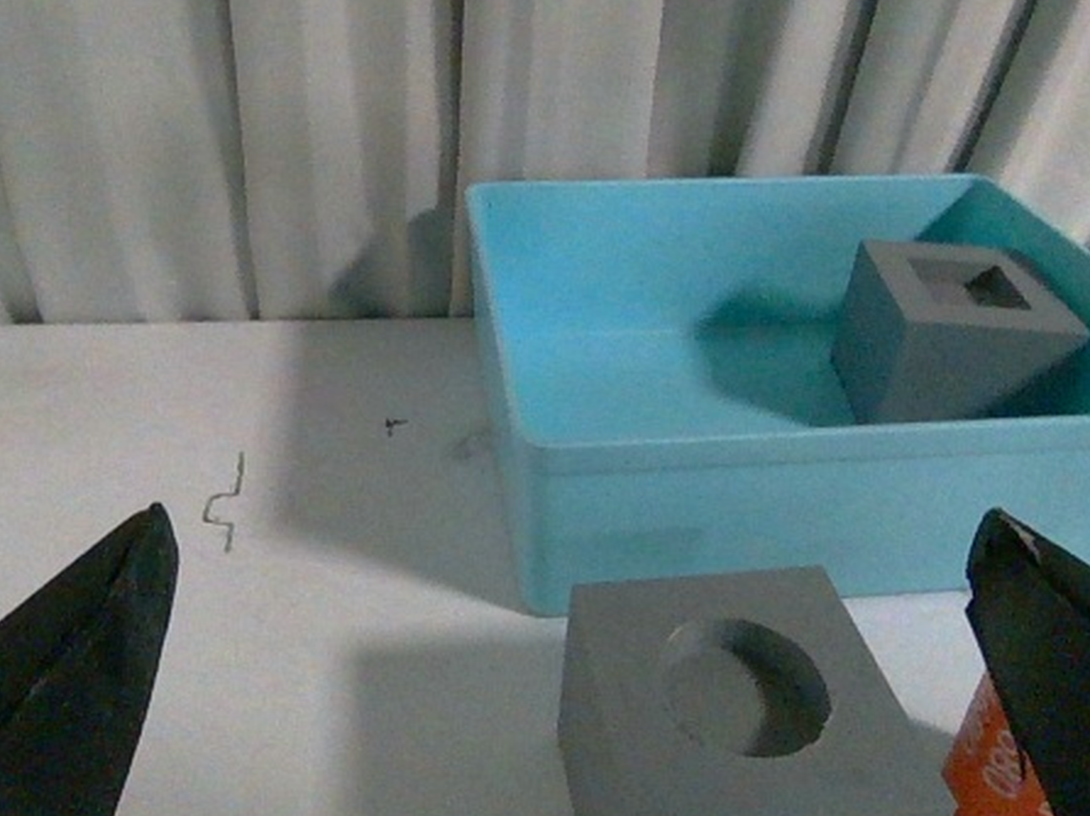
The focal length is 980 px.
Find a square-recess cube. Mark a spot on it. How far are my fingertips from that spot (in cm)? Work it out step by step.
Where the fingertips would meet: pixel (549, 520), depth ≈ 10.2 cm
Square-recess cube: pixel (949, 326), depth ≈ 46.8 cm
Ahead = object depth - fingertip depth = 46.8 - 10.2 = 36.6 cm
Right of the fingertips ≈ 22.5 cm
Down from the fingertips ≈ -1.6 cm
Distance = sqrt(ahead^2 + right^2 + down^2) = sqrt(36.6^2 + 22.5^2 + (-1.6)^2) = 43.0 cm
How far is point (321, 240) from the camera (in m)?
0.592
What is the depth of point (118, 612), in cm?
8.6
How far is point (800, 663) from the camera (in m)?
0.304
